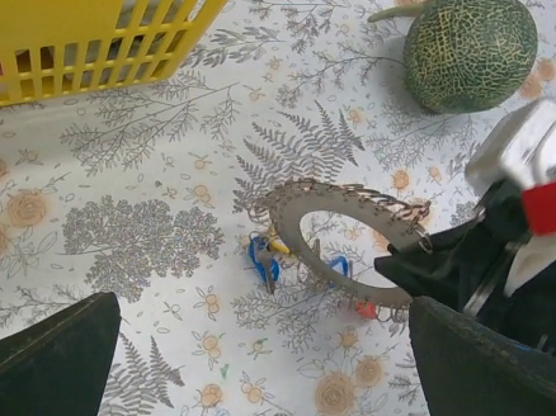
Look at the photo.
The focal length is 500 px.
Question: depth check: the spot at pixel (406,401) vs the spot at pixel (446,250), which is farther
Answer: spot at pixel (406,401)

Question: The spot at pixel (130,280) to the spot at pixel (92,142), how far, in mm?
Answer: 120

Question: From the camera, how far is the spot at pixel (314,26), in mm?
Answer: 523

Question: Find how much deeper the spot at pixel (130,280) is than the spot at pixel (29,34) in this image. Answer in mm.
Answer: 113

Question: If you measured straight from the spot at pixel (324,256) to the spot at pixel (406,401) with a ruler, what would you get, in mm?
Answer: 164

Question: So how far is the spot at pixel (446,250) from the spot at pixel (314,26), in mm?
Answer: 317

Question: What's the range from the camera to the spot at pixel (324,256), in mm?
Answer: 465

